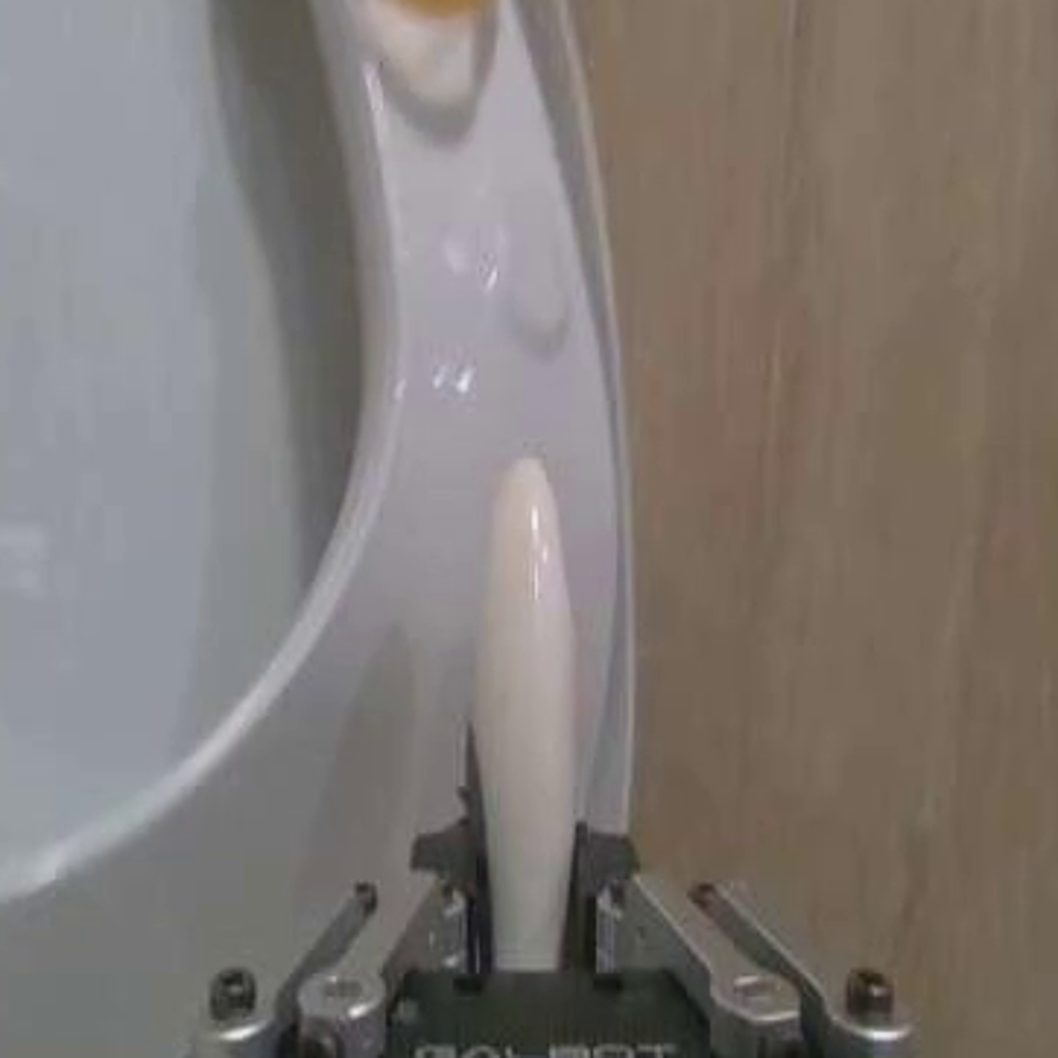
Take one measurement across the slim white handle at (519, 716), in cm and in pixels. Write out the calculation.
True size ≈ 1.9 cm
Edges: (472, 716), (577, 716)
Size in pixels = 577 - 472 = 105 px
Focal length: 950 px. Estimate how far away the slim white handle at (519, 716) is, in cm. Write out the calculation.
Depth = focal length · true size / size in pixels = 950 · 1.9 / 105 = 17.2 cm
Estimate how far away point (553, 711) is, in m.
0.17
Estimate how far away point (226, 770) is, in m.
0.21
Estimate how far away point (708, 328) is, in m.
0.57
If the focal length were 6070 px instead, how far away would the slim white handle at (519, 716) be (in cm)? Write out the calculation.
Depth = focal length · true size / size in pixels = 6070 · 1.9 / 105 = 109.8 cm
